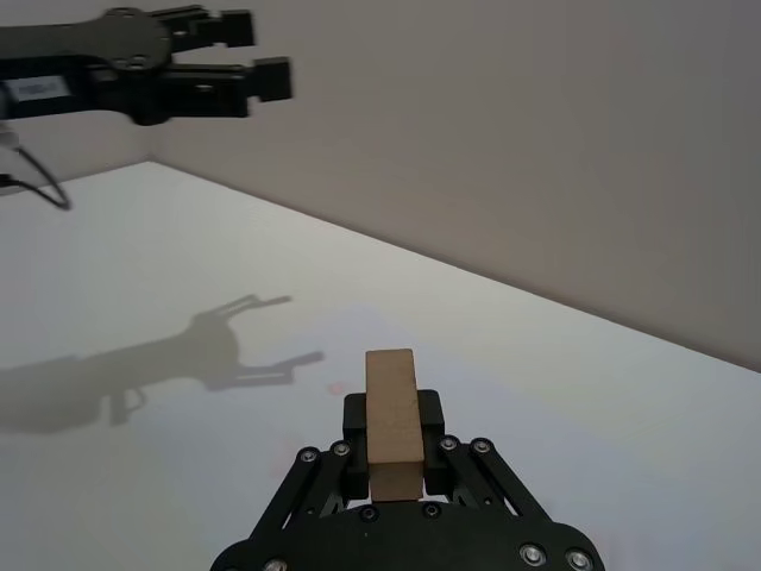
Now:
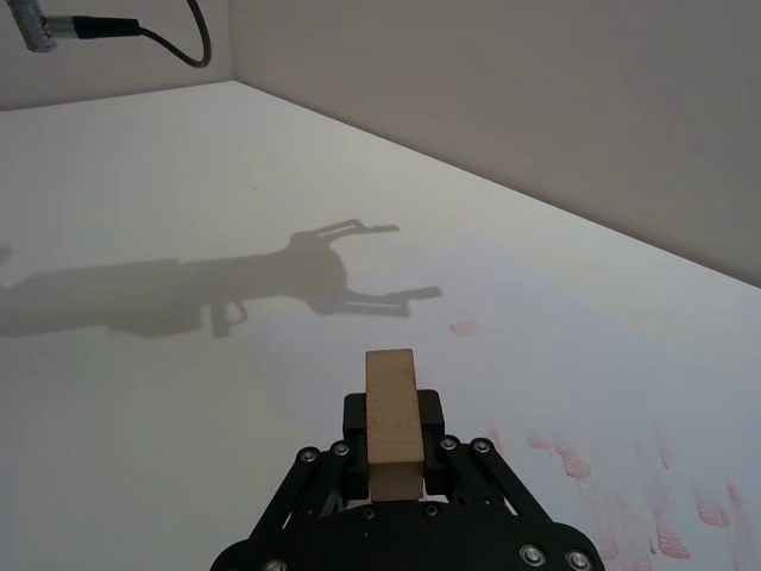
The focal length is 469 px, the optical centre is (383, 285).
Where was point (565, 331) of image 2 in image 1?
[430, 380]
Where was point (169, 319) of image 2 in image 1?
[70, 413]
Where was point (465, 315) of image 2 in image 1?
[343, 376]
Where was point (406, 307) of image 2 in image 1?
[290, 374]
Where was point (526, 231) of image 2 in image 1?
[406, 289]
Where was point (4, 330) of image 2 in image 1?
out of view
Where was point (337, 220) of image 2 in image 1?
[235, 297]
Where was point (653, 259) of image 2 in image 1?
[516, 303]
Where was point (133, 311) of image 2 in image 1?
[36, 409]
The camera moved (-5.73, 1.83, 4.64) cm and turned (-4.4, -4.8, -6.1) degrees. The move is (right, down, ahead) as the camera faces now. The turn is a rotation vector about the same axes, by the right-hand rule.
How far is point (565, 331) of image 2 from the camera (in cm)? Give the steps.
In image 1: (430, 380)
Lens distortion: small
Without the rotation = (430, 380) rotated by (4.4, 4.8, 6.1) degrees = (461, 350)
Shift in x = 461 - 565 = -104 px
Pixels from centre = 461 - 383 = 78 px
Depth = (focal length × move right - pixels from centre × move ahead) / shift = (469 × (-5.73) - 78 × 4.64) / (-104) = (-2687.37 - 361.92) / (-104) = -3049.29 / (-104) = 29.3 cm
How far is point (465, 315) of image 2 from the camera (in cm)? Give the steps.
In image 1: (343, 376)
Lens distortion: small
Without the rotation = (343, 376) rotated by (4.4, 4.8, 6.1) degrees = (375, 336)
Shift in x = 375 - 465 = -90 px
Pixels from centre = 375 - 383 = -8 px
Depth = (focal length × move right - pixels from centre × move ahead) / shift = (469 × (-5.73) - (-8) × 4.64) / (-90) = (-2687.37 - (-37.12)) / (-90) = -2650.25 / (-90) = 29.4 cm
